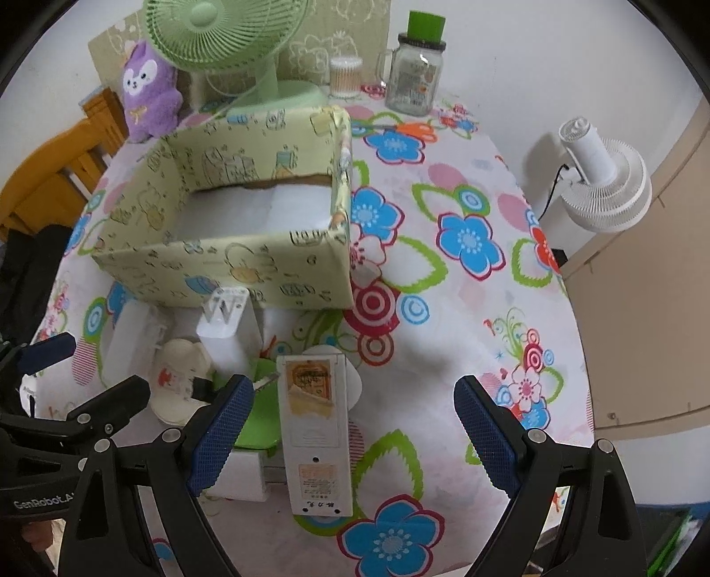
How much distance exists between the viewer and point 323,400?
161 millimetres

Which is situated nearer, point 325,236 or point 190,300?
point 325,236

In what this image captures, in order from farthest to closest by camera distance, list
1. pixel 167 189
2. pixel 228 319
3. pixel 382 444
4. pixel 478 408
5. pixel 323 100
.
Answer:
1. pixel 323 100
2. pixel 167 189
3. pixel 382 444
4. pixel 228 319
5. pixel 478 408

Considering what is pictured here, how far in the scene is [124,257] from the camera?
0.137 metres

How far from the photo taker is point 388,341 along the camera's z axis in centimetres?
22.1

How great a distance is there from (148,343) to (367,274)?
7.99 inches

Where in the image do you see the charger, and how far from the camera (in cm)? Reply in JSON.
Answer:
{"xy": [229, 329], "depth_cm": 15.4}

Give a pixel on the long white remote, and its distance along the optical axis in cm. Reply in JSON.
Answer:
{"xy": [316, 431], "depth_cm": 15.8}

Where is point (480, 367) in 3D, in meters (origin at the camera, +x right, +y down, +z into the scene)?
(0.111, 0.055, 0.214)

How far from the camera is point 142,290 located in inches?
7.12

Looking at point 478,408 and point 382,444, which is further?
point 382,444

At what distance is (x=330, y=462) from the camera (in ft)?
0.510

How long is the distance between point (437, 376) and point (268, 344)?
0.463 ft

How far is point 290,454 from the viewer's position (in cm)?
15.7

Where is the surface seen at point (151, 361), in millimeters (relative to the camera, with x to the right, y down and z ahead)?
(-176, 50, 186)

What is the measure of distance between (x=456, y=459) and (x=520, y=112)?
719 millimetres

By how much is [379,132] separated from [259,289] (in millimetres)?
295

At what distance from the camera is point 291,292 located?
0.186 meters

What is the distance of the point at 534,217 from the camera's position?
0.953ft
